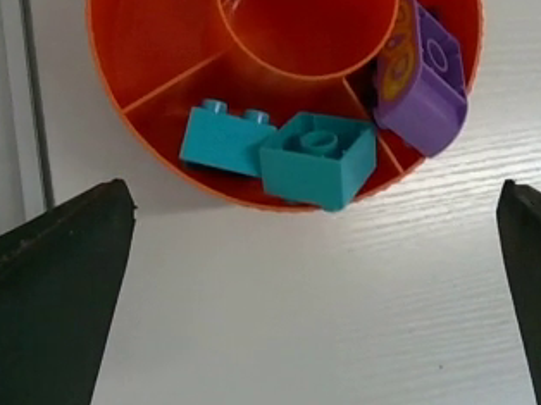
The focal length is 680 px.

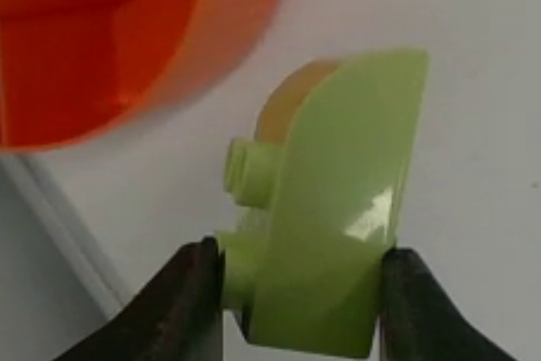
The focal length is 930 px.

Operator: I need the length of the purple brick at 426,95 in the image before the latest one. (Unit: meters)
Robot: 0.055 m
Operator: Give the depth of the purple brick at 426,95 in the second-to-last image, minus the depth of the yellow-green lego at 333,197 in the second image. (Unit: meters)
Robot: 0.094 m
